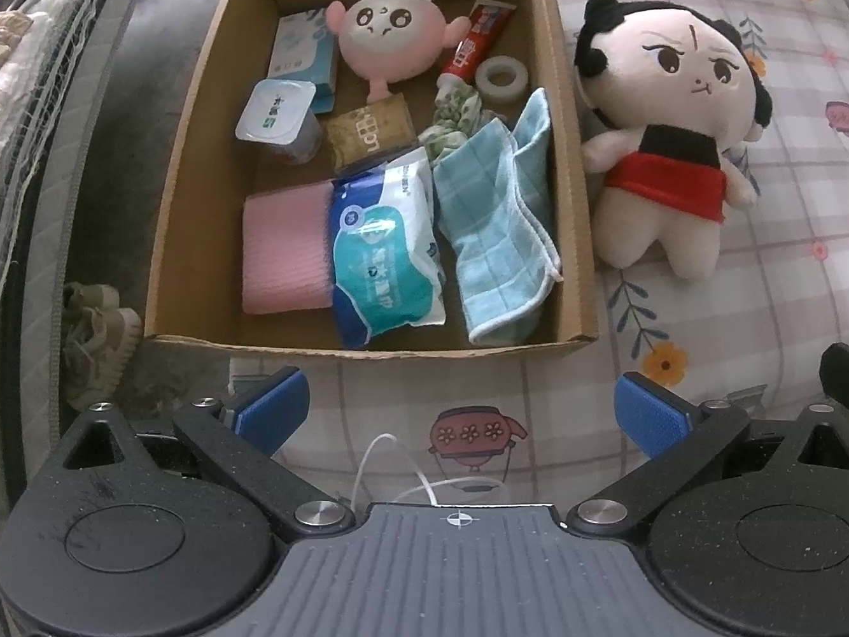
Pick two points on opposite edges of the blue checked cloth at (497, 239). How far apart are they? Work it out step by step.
Real size ≈ 16.1 cm
Opposite edges: (490, 122), (505, 344)
Size in pixels = sqrt((505 - 490)^2 + (344 - 122)^2) = 223 px
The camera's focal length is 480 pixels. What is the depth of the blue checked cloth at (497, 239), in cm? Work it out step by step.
Distance from the camera = focal length * real size / size in pixels = 480 * 16.1 / 223 = 34.7 cm
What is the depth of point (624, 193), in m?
0.313
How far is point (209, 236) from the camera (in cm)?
32.7
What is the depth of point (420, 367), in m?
0.352
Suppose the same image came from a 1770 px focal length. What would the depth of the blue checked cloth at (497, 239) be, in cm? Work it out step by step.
Distance from the camera = focal length * real size / size in pixels = 1770 * 16.1 / 223 = 127.8 cm
